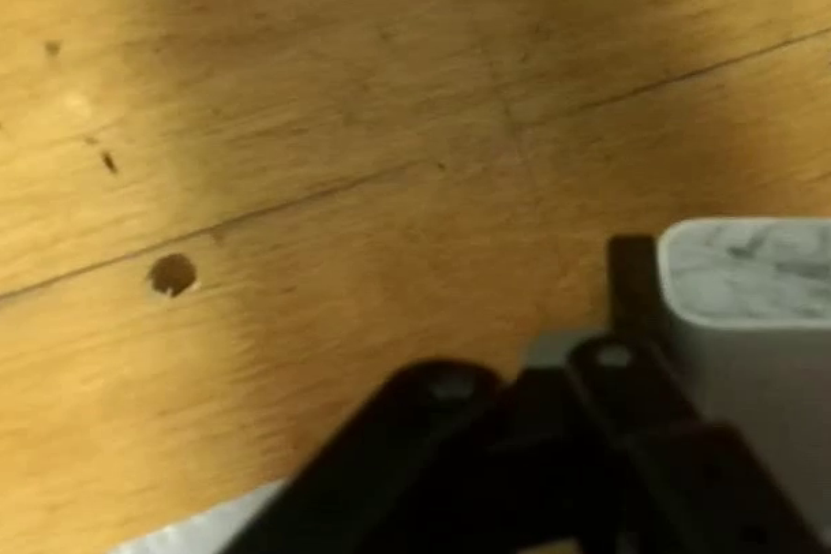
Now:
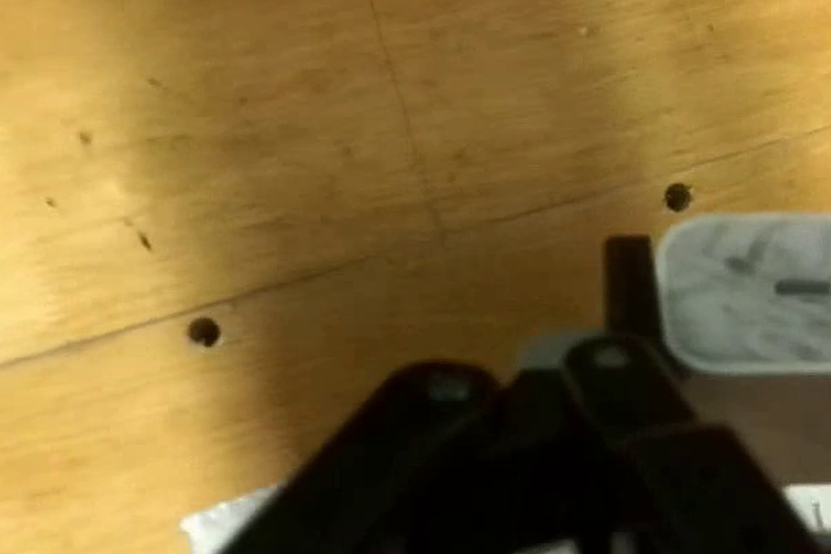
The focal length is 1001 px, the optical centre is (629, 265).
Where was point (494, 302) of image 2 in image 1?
[590, 211]
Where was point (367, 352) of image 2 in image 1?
[403, 290]
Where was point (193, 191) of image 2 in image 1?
[178, 99]
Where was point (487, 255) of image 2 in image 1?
[578, 150]
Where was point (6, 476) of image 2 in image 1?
out of view
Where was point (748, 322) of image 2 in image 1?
moved
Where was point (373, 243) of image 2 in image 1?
[415, 146]
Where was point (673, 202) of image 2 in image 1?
out of view
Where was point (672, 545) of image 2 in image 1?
on the gripper
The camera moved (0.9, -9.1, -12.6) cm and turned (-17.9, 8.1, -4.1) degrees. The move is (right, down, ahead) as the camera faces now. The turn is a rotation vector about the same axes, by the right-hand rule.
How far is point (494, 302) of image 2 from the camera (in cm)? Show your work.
Same point in image 1: (590, 211)
Lens distortion: small
Corrected for the turn = (590, 211) rotated by (17.9, -8.1, 4.1) degrees = (454, -131)
Parallax in y = -131 - 302 = -433 px
Pixels from centre = -131 - 265 = -396 px
Depth = (focal length · move down - pixels from centre · move ahead) / parallax = (1001 · (-9.1) - (-396) · (-12.6)) / (-433) = (-9109.1 - 4989.6) / (-433) = -14098.7 / (-433) = 32.6 cm
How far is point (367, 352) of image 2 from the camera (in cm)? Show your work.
Same point in image 1: (403, 290)
Lens distortion: small
Corrected for the turn = (403, 290) rotated by (17.9, -8.1, 4.1) degrees = (243, -61)
Parallax in y = -61 - 352 = -413 px
Pixels from centre = -61 - 265 = -326 px
Depth = (focal length · move down - pixels from centre · move ahead) / parallax = (1001 · (-9.1) - (-326) · (-12.6)) / (-413) = (-9109.1 - 4107.6) / (-413) = -13216.7 / (-413) = 32.0 cm
